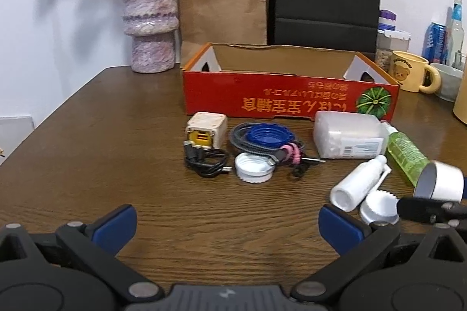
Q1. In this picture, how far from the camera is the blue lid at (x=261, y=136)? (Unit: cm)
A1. about 35.0cm

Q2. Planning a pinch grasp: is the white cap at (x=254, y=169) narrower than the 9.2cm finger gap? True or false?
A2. true

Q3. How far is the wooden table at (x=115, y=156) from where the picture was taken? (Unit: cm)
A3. about 33.9cm

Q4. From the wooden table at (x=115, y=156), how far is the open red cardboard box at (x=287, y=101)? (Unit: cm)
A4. about 24.9cm

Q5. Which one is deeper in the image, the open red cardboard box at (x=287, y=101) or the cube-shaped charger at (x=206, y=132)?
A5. the open red cardboard box

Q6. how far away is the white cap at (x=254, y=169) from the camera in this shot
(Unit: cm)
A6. about 29.0cm

